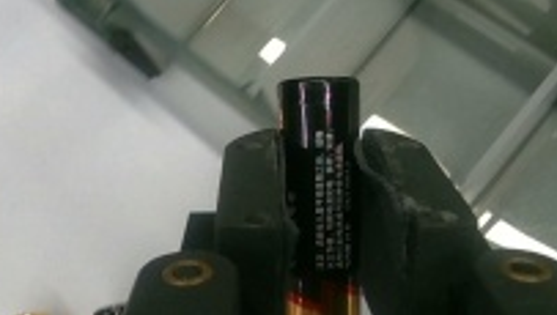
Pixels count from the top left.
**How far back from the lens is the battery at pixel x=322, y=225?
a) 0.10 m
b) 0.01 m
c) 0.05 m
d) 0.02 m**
a)

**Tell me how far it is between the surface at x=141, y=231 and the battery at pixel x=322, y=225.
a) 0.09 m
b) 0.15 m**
a)

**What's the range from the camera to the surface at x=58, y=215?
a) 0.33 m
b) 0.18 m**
b)

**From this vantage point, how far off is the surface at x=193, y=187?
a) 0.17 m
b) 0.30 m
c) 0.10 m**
a)

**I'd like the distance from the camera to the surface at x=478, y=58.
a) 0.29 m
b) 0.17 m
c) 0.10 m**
b)

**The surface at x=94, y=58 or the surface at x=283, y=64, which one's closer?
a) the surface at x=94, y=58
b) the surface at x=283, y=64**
b)

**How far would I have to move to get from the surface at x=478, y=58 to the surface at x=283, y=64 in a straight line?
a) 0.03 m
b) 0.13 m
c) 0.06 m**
c)

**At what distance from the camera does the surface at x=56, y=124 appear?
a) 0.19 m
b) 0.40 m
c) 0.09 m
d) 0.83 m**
a)

